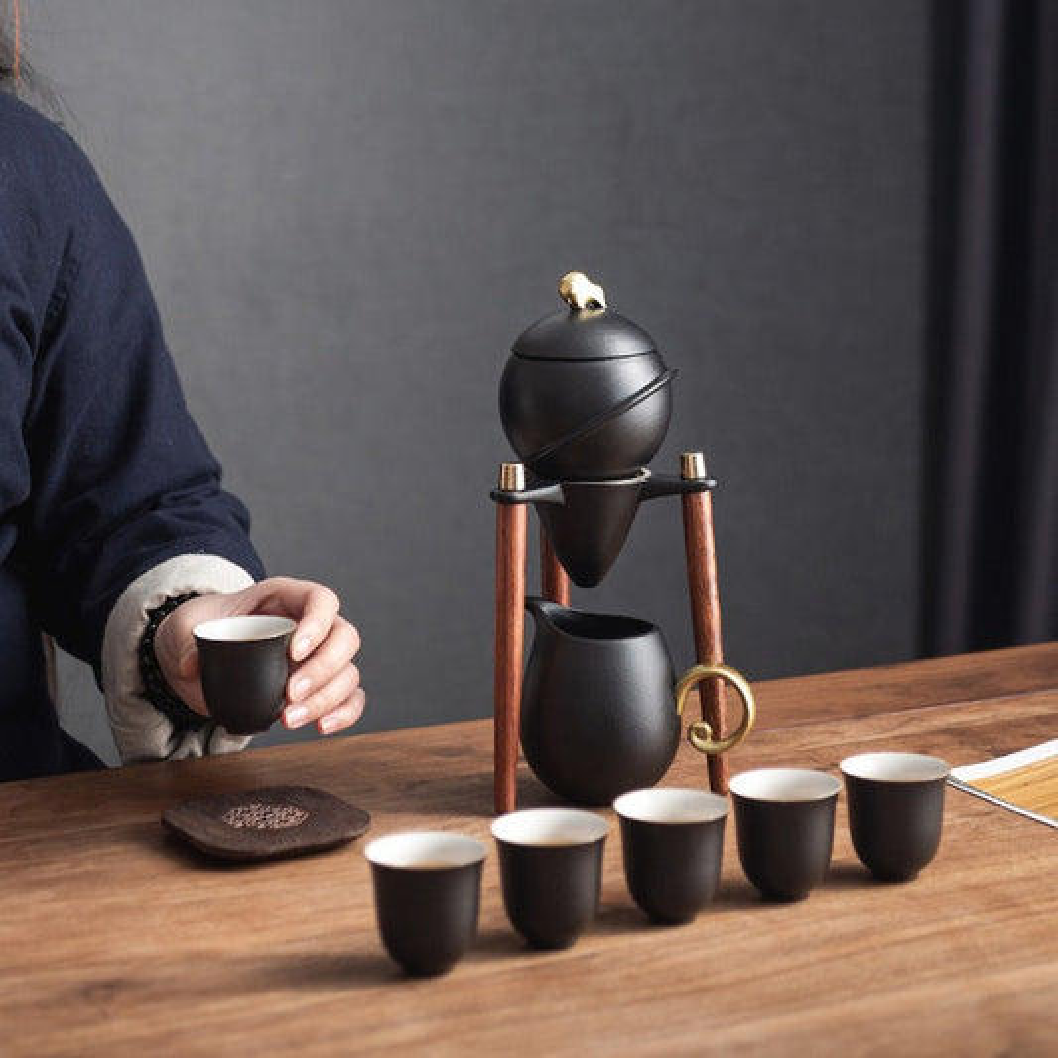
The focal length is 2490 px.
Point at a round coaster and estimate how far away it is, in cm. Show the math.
Location: (266, 822)
Edges: (165, 824), (370, 820)
Span in pixels = √((370 - 165)² + (824 - 820)²) = 205 px
Actual span ≈ 10.1 cm
Distance = focal length × actual span / span in pixels = 2490 × 10.1 / 205 = 122.7 cm
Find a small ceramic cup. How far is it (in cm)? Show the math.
Location: (427, 896)
Edges: (425, 830), (429, 975)
Span in pixels = √((429 - 425)² + (975 - 830)²) = 145 px
Actual span ≈ 6.1 cm
Distance = focal length × actual span / span in pixels = 2490 × 6.1 / 145 = 104.8 cm
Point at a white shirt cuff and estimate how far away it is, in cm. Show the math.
Location: (124, 661)
Edges: (145, 759), (175, 556)
Span in pixels = √((175 - 145)² + (759 - 556)²) = 205 px
Actual span ≈ 12.0 cm
Distance = focal length × actual span / span in pixels = 2490 × 12.0 / 205 = 145.8 cm
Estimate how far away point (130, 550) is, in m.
1.52
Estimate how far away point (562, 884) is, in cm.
107.7
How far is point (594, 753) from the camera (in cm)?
125.6
